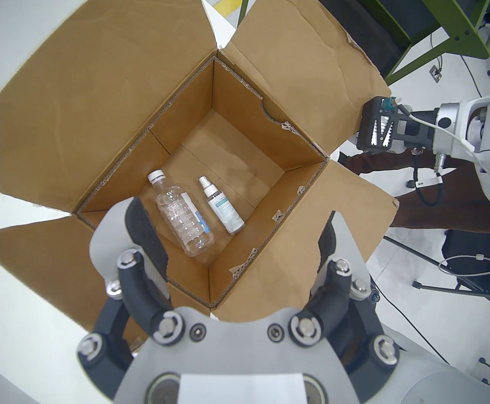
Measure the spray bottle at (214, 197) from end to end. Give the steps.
Physical span ≈ 14.0 cm
Endpoints: (201, 177), (238, 231)
Span in pixels = √((238 - 201)² + (231 - 177)²) = 65 px
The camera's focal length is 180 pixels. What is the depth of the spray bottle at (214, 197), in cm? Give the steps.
Distance from the camera = focal length × physical span / span in pixels = 180 × 14.0 / 65 = 38.8 cm
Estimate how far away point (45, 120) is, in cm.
16.2
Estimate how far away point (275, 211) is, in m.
0.318
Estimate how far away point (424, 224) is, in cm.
64.5
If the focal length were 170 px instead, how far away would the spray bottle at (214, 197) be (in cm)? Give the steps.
Distance from the camera = focal length × physical span / span in pixels = 170 × 14.0 / 65 = 36.6 cm
